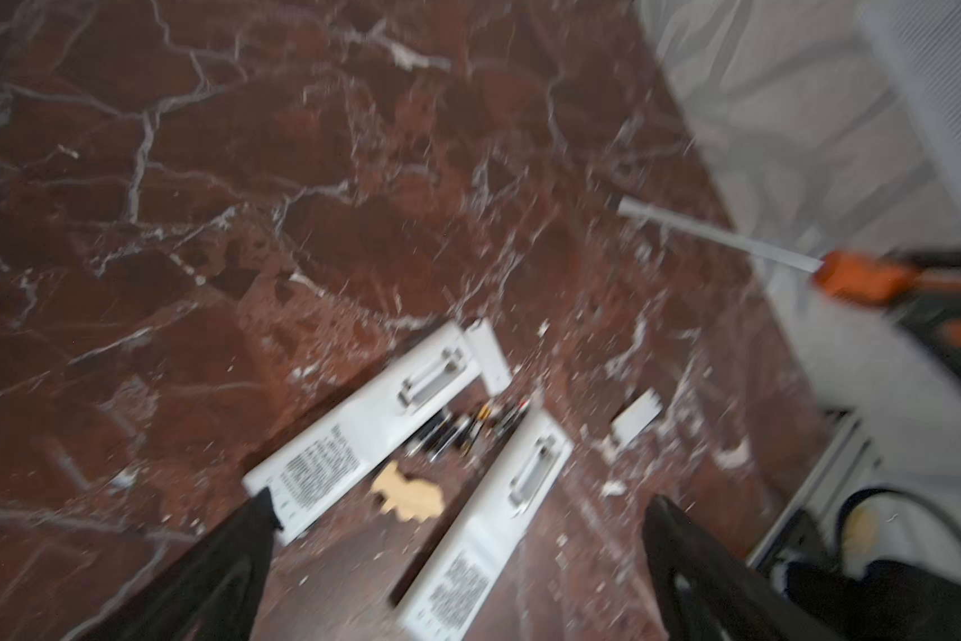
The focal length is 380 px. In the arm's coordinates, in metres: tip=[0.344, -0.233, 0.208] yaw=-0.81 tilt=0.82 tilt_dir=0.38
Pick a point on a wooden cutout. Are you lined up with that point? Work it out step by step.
Wooden cutout: pixel (415, 497)
Where the gripper would land if lowered straight down: (351, 457)
Gap right in the image ≈ 0.050 m
Gap up in the image ≈ -0.029 m
Image right, in the arm's axes = (cos(yaw), sin(yaw)) = (cos(-0.81), sin(-0.81)) = (0.689, -0.724)
Image up, in the arm's axes = (-sin(yaw), cos(yaw)) = (0.724, 0.689)
Move = gap right · image right + gap up · image up = 0.050 · (0.689, -0.724) + (-0.029) · (0.724, 0.689) = (0.013, -0.056) m
Goal = tip + move = (0.344, -0.233) + (0.013, -0.056) = (0.357, -0.289) m
Length of the move = √(0.013² + (-0.056)²) = 0.057 m
Lined up (within 0.02 m)? 0.057 ≥ 0.02, so no
